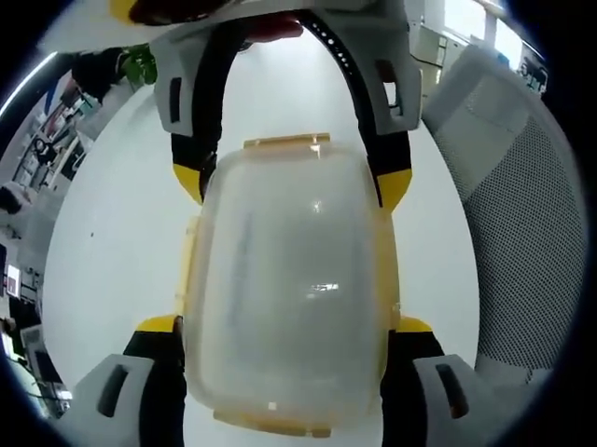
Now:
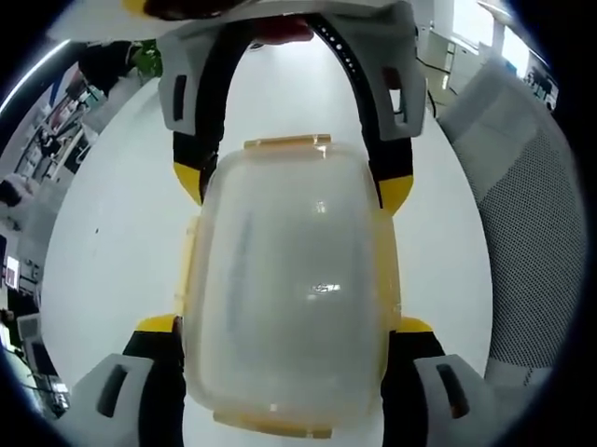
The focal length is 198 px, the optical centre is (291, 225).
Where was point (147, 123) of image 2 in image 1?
[142, 128]
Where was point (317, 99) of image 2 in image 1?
[308, 97]
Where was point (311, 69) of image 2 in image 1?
[302, 67]
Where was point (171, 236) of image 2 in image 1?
[167, 238]
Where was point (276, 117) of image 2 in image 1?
[267, 117]
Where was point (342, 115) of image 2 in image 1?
[333, 111]
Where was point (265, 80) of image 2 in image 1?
[257, 80]
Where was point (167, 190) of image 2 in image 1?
[163, 193]
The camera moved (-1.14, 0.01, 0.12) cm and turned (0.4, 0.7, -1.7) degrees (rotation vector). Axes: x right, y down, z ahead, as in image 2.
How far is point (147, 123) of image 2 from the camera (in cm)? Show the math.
Match in image 1: (142, 128)
Lens distortion: too large to triangulate
Depth ≈ 36.6 cm
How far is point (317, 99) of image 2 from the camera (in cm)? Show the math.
Match in image 1: (308, 97)
Lens distortion: too large to triangulate
Depth ≈ 26.6 cm
